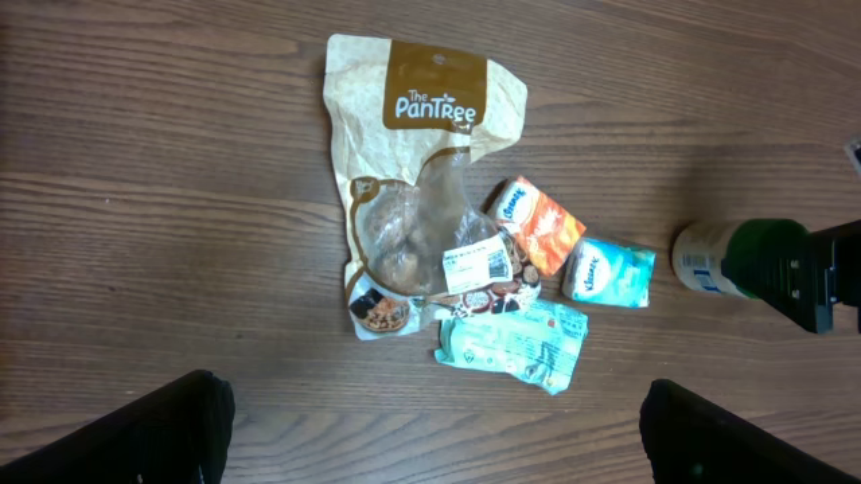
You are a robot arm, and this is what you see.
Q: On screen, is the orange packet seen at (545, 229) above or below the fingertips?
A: Above
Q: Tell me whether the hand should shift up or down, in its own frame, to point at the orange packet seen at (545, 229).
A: Down
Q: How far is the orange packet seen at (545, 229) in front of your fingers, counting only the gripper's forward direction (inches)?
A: 9.8in
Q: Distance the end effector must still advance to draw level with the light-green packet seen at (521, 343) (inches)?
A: 8.1in
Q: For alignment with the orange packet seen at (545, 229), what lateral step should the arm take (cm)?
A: Right 9.1cm
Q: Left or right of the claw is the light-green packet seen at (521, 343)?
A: Right
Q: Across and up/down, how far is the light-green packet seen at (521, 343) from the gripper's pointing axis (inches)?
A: Right 2.8in; down 5.9in
